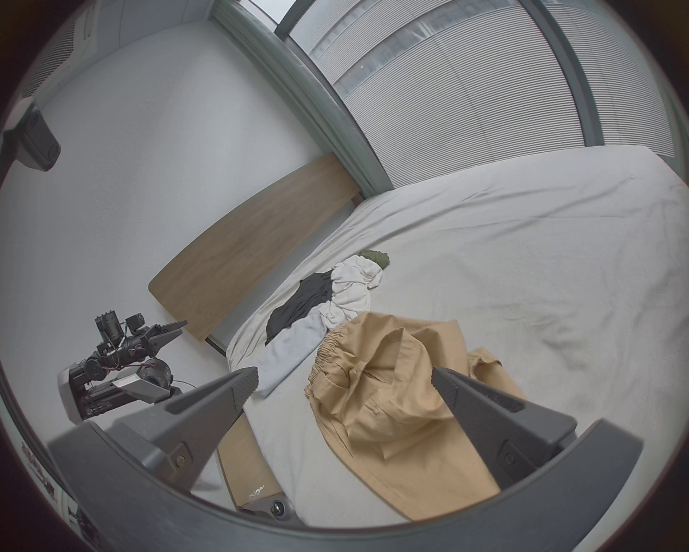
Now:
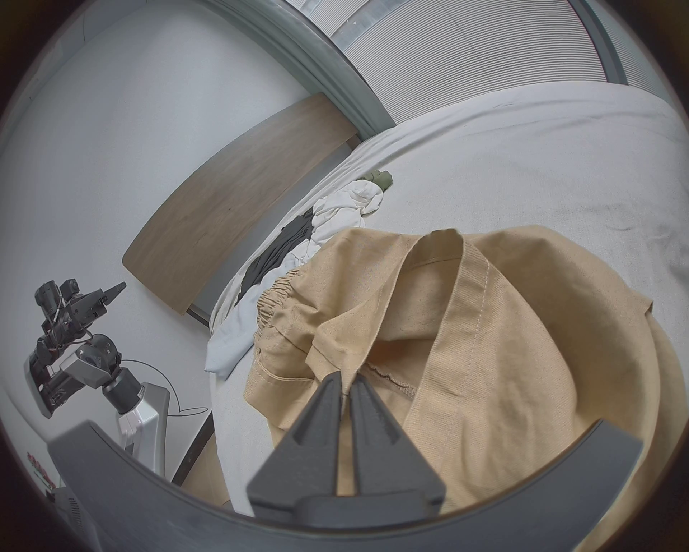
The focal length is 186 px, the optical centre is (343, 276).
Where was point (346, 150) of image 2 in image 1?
[350, 206]
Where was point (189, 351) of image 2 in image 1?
[200, 375]
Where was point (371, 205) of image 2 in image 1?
[374, 281]
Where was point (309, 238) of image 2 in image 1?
[330, 300]
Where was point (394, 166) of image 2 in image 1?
[391, 247]
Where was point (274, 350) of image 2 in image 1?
[335, 373]
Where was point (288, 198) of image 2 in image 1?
[299, 248]
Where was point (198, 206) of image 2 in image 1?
[224, 249]
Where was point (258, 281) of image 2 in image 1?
[288, 326]
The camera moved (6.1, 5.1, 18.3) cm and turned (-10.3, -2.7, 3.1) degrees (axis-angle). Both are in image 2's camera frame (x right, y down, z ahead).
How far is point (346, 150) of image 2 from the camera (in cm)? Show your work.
In image 1: (350, 206)
Lens distortion: too large to triangulate
Depth ≈ 116.3 cm
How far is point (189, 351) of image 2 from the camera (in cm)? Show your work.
In image 1: (200, 375)
Lens distortion: too large to triangulate
Depth ≈ 74.9 cm
